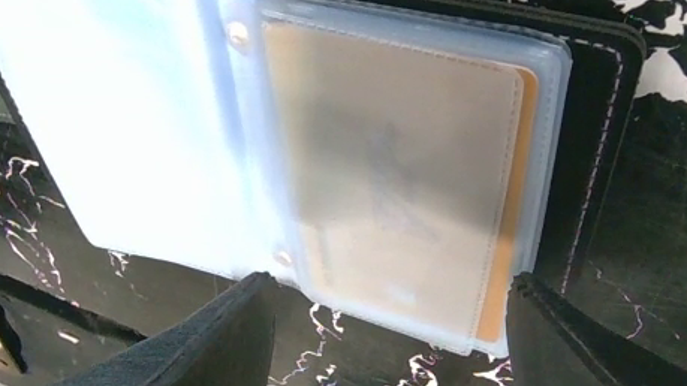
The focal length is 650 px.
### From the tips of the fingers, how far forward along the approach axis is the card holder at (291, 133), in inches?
0.9 inches

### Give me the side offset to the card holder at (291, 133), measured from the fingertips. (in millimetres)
21 millimetres to the left

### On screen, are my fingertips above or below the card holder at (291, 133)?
below

